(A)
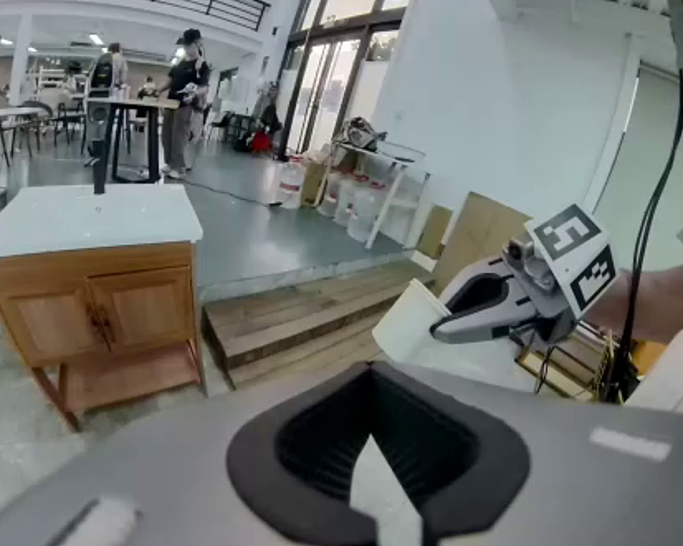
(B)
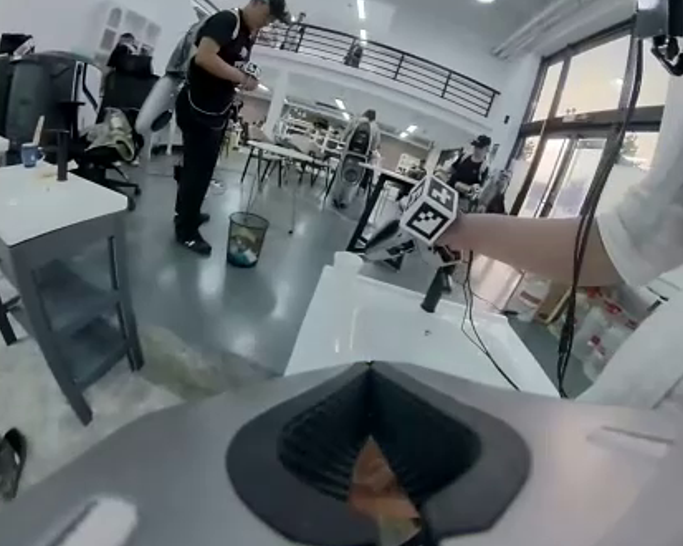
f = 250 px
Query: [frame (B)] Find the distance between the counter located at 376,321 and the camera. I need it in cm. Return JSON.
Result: {"result_cm": 55}
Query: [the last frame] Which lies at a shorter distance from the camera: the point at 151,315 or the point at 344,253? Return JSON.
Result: {"result": "point at 344,253"}
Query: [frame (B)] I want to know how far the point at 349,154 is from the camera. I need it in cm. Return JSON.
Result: {"result_cm": 297}
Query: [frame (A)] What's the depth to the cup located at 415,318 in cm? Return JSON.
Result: {"result_cm": 26}
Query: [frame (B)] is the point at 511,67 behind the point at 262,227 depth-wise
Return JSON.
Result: {"result": true}
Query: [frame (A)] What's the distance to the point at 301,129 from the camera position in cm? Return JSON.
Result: {"result_cm": 411}
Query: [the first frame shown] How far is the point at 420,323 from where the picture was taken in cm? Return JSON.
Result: {"result_cm": 26}
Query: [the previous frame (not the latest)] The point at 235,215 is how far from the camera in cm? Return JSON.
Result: {"result_cm": 194}
